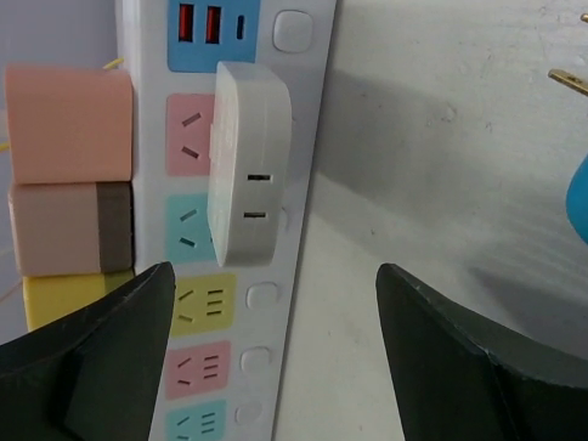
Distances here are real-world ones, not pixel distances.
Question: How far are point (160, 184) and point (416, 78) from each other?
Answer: About 10.2 centimeters

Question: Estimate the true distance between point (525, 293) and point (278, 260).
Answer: About 12.2 centimeters

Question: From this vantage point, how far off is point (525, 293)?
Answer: About 13.7 centimeters

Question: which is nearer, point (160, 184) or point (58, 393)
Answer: Point (58, 393)

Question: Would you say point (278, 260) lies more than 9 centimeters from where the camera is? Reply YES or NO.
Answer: YES

